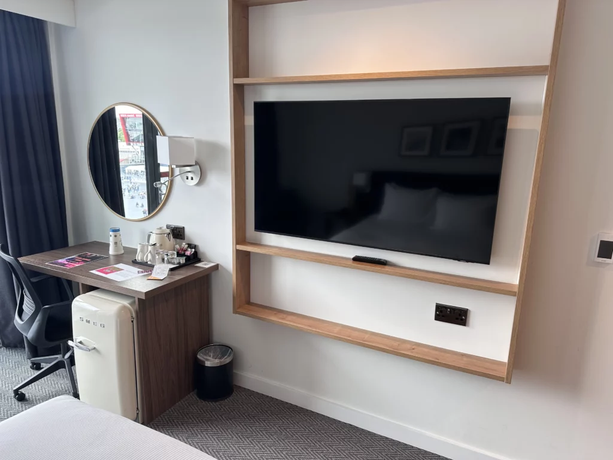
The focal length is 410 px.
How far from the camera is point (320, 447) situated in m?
2.16

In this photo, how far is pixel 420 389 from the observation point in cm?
211

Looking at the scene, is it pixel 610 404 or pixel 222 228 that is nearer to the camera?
pixel 610 404

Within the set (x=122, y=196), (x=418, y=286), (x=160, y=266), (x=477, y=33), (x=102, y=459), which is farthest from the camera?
(x=122, y=196)

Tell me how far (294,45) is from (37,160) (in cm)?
205

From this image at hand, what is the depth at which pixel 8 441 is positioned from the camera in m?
1.29

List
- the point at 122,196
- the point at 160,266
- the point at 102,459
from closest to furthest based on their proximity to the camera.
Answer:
the point at 102,459 < the point at 160,266 < the point at 122,196

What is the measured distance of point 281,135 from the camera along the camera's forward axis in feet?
6.88

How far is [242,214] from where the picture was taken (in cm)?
234

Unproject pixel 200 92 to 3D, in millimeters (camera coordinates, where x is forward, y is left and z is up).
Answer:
(2381, 614, 798)

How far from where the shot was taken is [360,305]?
2.17 m

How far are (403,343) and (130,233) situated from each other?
1976mm

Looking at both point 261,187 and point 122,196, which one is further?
point 122,196

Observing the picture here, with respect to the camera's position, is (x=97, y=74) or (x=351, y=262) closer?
(x=351, y=262)

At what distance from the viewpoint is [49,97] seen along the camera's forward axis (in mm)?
2941

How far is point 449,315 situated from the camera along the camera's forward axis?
1.96 m

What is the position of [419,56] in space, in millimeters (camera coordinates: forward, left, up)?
(1825, -502, 772)

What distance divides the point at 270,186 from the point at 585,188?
4.68 ft

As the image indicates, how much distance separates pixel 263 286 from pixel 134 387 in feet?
2.90

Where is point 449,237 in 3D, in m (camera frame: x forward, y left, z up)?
(1.80, -0.63, -0.03)

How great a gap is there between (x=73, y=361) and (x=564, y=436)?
2.84 m

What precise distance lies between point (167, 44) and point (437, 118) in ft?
5.46

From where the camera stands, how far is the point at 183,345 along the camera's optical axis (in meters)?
2.47
